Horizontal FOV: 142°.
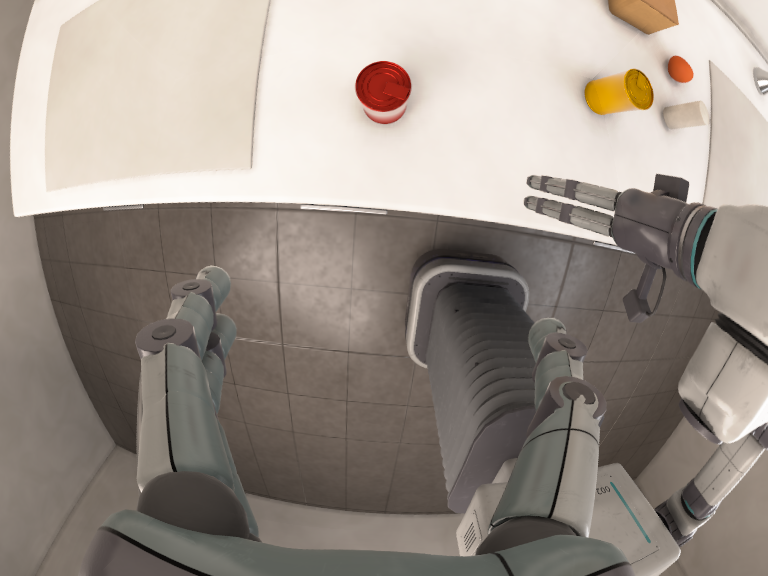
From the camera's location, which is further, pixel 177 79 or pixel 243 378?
pixel 243 378

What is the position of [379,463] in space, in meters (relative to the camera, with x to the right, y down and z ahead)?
(-0.031, 1.226, 1.922)

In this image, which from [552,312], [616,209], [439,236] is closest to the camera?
[616,209]

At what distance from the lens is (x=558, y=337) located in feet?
0.353

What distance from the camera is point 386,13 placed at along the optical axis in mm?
305

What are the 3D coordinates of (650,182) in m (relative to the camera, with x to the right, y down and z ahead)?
(0.465, -0.184, 0.375)

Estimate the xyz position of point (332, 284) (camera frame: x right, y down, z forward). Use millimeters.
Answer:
(-237, -16, 1411)

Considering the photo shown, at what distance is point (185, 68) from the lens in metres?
0.321

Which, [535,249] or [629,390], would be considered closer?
[535,249]

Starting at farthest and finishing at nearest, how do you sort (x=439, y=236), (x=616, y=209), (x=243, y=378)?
(x=243, y=378) > (x=439, y=236) > (x=616, y=209)

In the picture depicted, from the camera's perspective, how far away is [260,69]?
33.6 cm

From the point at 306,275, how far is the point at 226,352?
131.6 centimetres

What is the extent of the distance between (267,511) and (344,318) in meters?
2.105

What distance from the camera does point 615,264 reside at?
1336 millimetres

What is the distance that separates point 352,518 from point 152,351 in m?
2.919

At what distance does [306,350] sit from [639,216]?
155.6 centimetres

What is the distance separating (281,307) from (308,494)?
1783 millimetres

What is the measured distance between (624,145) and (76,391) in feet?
12.399

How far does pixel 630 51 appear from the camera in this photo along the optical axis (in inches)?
11.33

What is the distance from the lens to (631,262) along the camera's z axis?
1327mm

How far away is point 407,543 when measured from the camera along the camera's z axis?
197.0cm

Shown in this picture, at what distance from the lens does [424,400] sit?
1.674 m

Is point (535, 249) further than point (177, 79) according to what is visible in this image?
Yes
